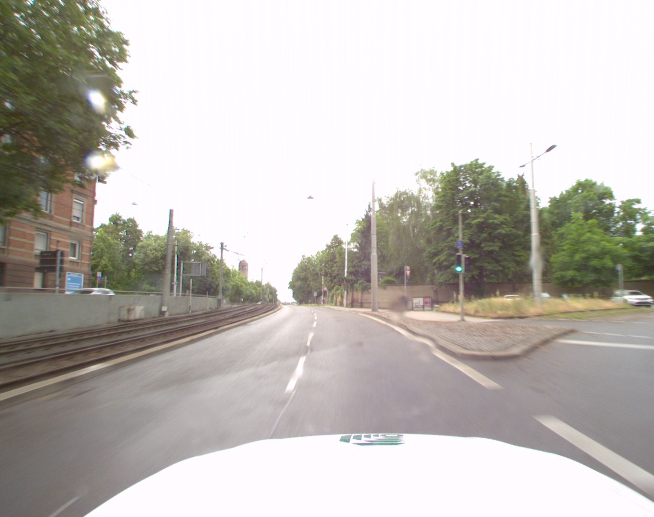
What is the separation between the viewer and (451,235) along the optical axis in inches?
1455

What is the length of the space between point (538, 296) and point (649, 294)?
51.3 feet

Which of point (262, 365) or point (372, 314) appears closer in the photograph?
point (262, 365)

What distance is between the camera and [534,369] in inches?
257

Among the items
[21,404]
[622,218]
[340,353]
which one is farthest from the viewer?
[622,218]

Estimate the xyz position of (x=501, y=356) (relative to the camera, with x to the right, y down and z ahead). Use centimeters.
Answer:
(357, 196, 750)

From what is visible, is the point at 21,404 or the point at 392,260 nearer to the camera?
the point at 21,404

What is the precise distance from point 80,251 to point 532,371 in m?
40.9

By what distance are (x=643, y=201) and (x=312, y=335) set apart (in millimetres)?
63064

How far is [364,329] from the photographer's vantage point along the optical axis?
1404cm

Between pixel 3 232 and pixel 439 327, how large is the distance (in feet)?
110

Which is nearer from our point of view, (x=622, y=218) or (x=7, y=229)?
(x=7, y=229)

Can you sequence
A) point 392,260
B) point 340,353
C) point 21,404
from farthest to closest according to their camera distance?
point 392,260, point 340,353, point 21,404

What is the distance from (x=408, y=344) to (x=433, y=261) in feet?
103

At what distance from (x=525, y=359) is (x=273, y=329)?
32.8 feet

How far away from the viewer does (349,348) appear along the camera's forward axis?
9627mm

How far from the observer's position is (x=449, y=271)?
38056 mm

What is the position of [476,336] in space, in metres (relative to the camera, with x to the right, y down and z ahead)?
(4.01, 2.03, 9.88)

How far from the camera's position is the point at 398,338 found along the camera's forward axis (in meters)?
11.3

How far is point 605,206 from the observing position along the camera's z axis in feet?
176

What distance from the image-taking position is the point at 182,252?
2859 inches

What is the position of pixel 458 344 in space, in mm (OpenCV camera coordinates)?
(3118, 1988, 8738)

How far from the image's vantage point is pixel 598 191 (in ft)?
182
